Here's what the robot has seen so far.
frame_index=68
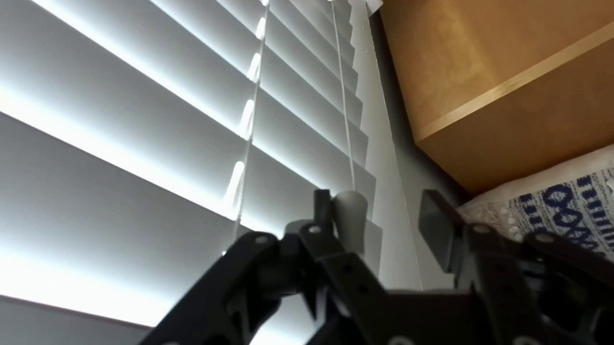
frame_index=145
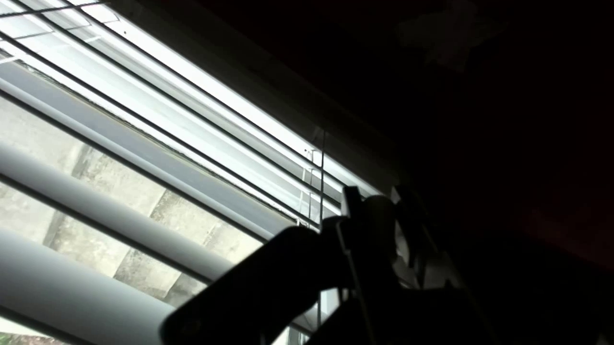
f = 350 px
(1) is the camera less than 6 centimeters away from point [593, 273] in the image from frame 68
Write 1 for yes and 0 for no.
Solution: 0
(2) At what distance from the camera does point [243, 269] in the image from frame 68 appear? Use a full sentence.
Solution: The camera sees point [243, 269] in the image from frame 68 at a depth of 10.2 centimeters.
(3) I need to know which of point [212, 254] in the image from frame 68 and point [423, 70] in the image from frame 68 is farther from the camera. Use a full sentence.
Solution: Out of point [212, 254] in the image from frame 68 and point [423, 70] in the image from frame 68, the one further from the camera is point [423, 70] in the image from frame 68.
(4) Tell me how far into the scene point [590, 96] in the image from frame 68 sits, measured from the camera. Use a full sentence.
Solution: Seen from the camera, point [590, 96] in the image from frame 68 lies at a depth of 49.5 centimeters.
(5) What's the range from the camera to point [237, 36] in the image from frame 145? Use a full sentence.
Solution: The camera sees point [237, 36] in the image from frame 145 at a depth of 85.1 centimeters.
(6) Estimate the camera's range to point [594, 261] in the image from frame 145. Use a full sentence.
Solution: Seen from the camera, point [594, 261] in the image from frame 145 lies at a depth of 41.0 centimeters.
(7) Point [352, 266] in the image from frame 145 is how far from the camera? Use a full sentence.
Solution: By my estimate, point [352, 266] in the image from frame 145 is 9.7 centimeters from the camera.
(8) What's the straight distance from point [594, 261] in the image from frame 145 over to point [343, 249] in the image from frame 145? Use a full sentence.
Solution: Point [594, 261] in the image from frame 145 and point [343, 249] in the image from frame 145 sit about 44.6 centimeters from each other.
